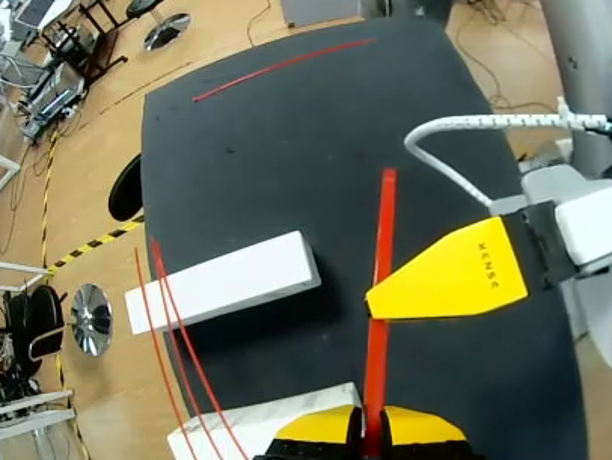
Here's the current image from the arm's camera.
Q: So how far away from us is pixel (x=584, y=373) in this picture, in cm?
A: 94.4 centimetres.
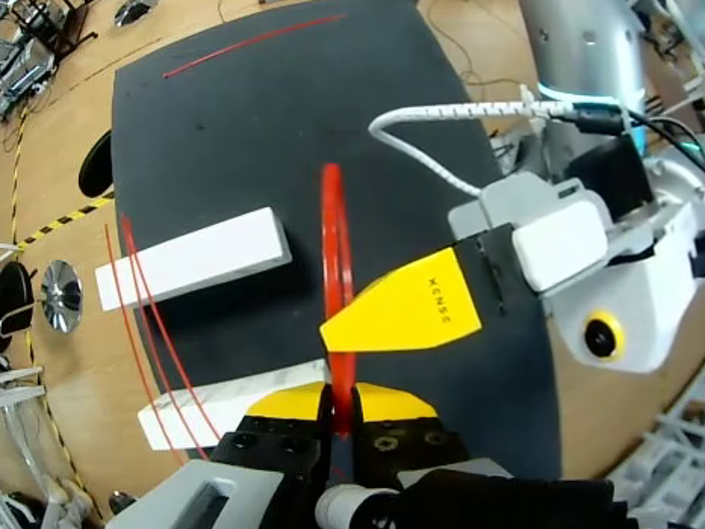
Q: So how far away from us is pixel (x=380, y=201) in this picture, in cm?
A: 49.9 centimetres.
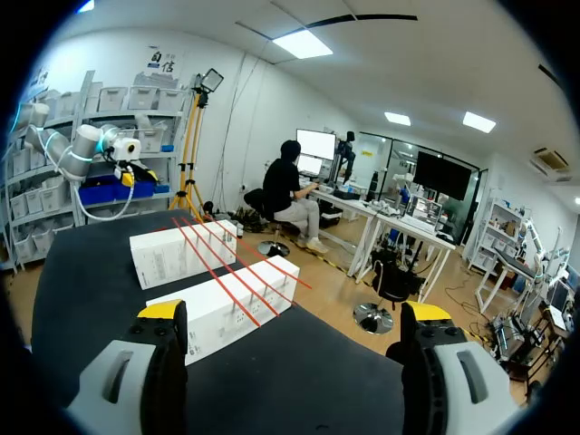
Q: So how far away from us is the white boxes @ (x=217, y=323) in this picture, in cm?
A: 23.5 centimetres.
